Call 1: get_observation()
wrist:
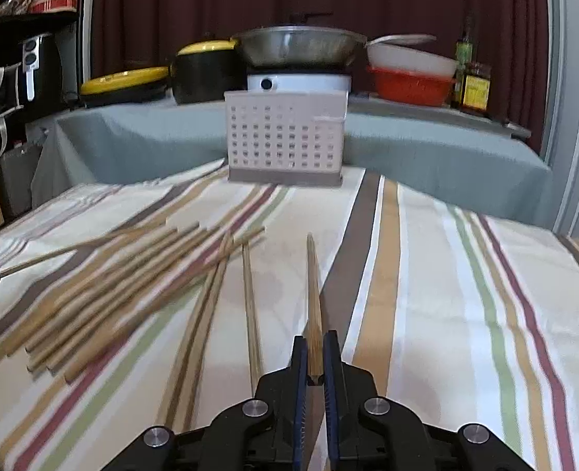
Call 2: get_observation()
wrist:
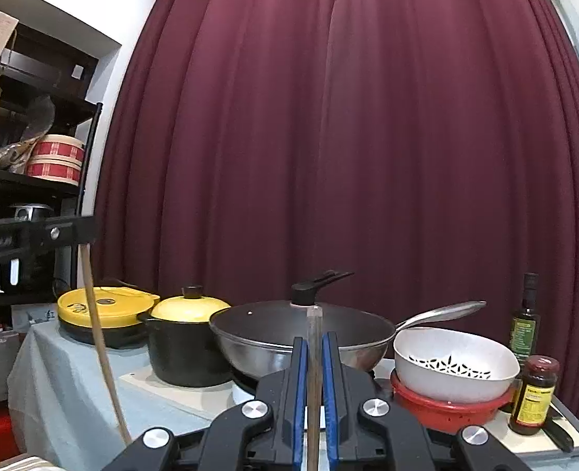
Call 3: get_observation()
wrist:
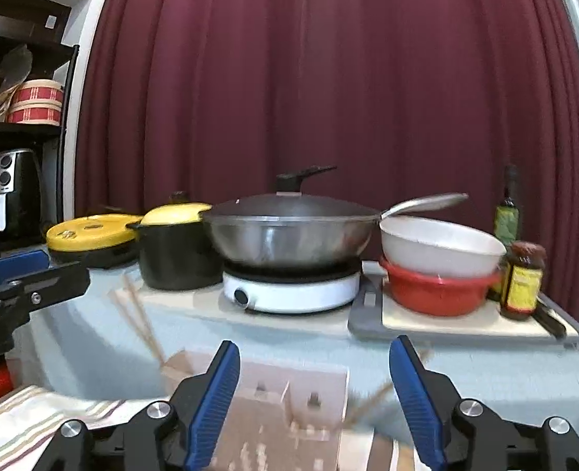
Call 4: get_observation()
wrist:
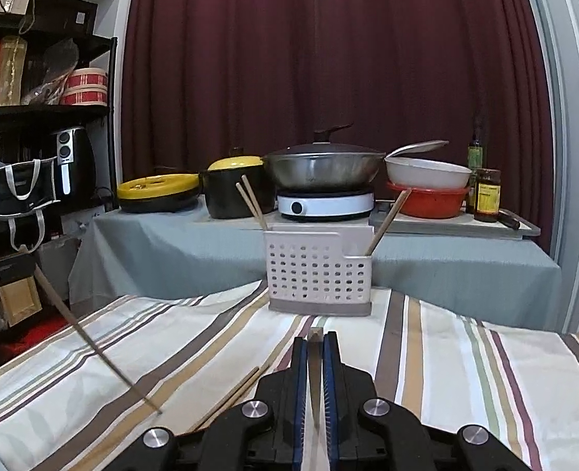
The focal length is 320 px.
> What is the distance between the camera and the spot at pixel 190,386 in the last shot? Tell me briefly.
Looks like 366 millimeters.
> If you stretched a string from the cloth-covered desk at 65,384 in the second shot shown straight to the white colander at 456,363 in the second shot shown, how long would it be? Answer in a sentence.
I'd say 879 millimeters.
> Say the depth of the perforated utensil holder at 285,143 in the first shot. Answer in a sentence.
It's about 470 millimeters away.
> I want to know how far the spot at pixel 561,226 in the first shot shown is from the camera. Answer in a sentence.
The depth is 668 millimeters.
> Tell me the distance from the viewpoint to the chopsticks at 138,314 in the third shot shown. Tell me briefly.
Depth: 555 millimeters.
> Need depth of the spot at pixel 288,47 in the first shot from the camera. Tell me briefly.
Estimated at 591 millimeters.
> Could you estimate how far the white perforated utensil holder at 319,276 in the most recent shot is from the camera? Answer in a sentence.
I'd estimate 532 millimeters.
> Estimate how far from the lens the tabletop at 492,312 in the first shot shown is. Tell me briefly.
224 millimeters from the camera.
